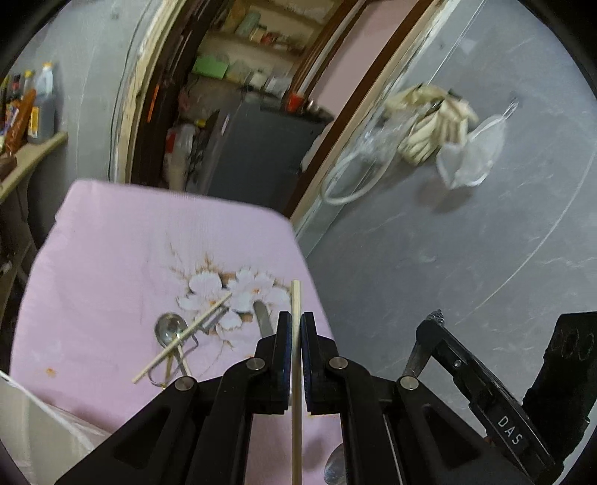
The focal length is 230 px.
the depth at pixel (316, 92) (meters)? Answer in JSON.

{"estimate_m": 1.298}

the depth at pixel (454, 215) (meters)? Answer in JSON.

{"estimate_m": 0.484}

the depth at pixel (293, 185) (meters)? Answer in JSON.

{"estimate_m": 1.222}

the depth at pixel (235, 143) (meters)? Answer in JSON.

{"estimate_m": 0.939}

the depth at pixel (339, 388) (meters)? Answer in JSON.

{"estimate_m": 0.071}

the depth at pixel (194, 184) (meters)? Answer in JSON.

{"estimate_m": 1.560}

